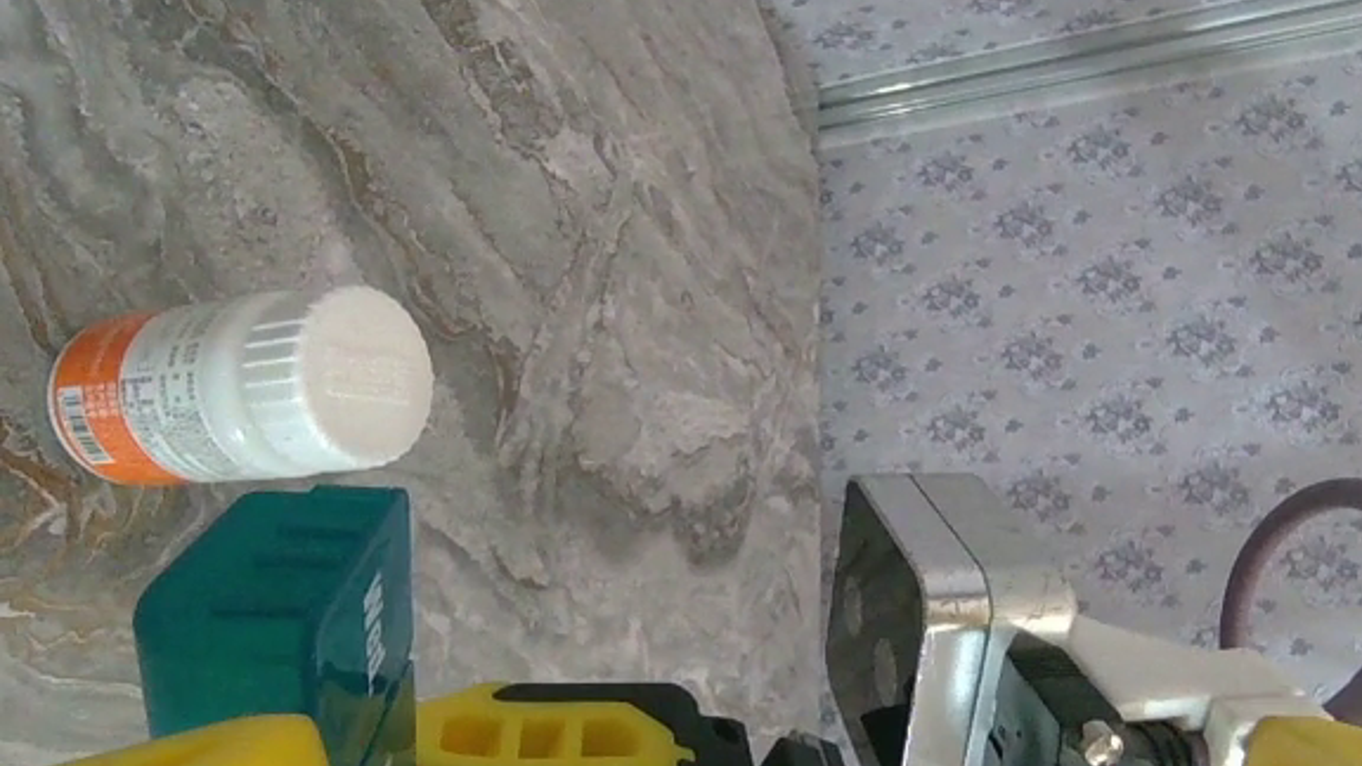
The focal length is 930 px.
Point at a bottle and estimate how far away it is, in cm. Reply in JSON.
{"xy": [266, 384], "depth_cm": 19.2}
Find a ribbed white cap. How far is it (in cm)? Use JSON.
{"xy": [334, 369], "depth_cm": 19.8}
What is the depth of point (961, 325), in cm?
79.3
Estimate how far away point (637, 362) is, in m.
0.483
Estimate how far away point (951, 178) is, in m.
0.823
